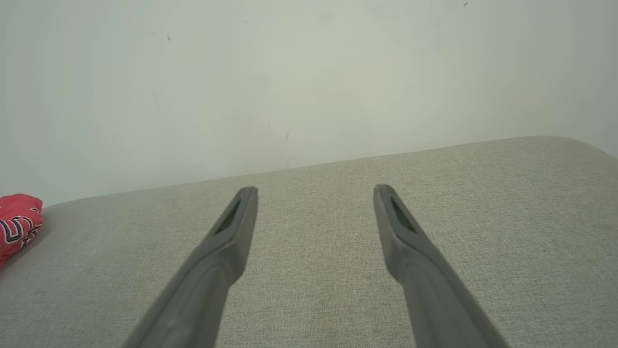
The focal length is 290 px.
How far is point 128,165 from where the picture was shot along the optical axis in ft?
2.507

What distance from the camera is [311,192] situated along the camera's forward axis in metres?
0.408

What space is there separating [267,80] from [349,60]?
17.6 centimetres

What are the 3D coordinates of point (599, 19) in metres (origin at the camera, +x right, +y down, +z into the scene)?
(0.539, -0.288, 0.494)

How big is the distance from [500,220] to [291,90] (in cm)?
47.6

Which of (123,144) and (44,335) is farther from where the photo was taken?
(123,144)

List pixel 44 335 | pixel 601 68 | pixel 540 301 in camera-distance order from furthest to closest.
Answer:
1. pixel 601 68
2. pixel 44 335
3. pixel 540 301

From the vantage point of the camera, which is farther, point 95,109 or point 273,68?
point 95,109

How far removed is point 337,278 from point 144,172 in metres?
0.679

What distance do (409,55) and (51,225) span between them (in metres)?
0.716

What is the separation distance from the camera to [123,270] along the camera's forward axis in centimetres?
33.7

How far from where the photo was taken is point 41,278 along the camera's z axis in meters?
0.360

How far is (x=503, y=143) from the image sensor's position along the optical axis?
17.92 inches

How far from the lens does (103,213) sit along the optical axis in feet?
1.609

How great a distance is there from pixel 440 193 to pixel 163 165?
666 mm

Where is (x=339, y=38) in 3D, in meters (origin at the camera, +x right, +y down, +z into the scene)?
(0.061, -0.265, 0.576)

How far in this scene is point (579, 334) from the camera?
0.178m

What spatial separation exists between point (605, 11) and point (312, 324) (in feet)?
2.413

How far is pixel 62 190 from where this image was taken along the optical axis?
0.825 m

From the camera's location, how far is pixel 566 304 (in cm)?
19.7

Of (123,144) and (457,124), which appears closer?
(457,124)

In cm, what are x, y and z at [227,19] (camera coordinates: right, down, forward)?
(-15.8, -30.2, 58.9)

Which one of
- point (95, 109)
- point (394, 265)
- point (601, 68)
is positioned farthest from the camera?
point (95, 109)
